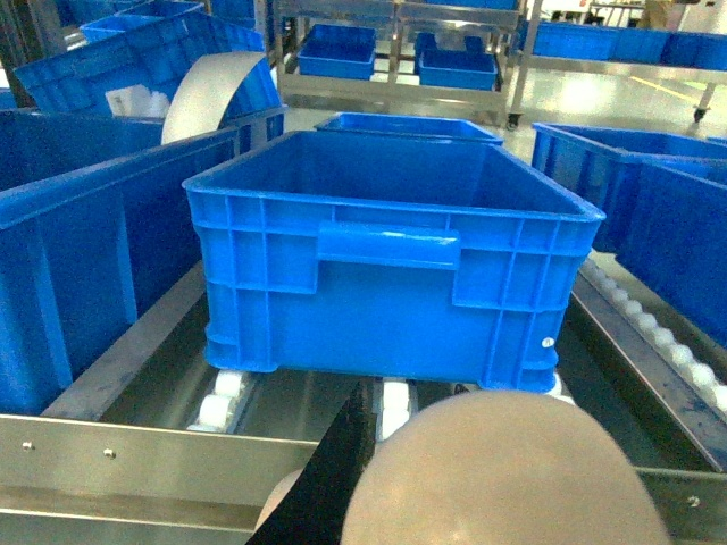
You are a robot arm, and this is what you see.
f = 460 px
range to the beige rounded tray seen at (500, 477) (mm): 66
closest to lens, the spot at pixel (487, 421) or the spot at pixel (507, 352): spot at pixel (487, 421)
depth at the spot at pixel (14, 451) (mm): 315
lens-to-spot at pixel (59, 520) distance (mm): 325
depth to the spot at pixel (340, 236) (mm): 329
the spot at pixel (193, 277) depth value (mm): 527
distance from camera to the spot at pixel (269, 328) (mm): 384
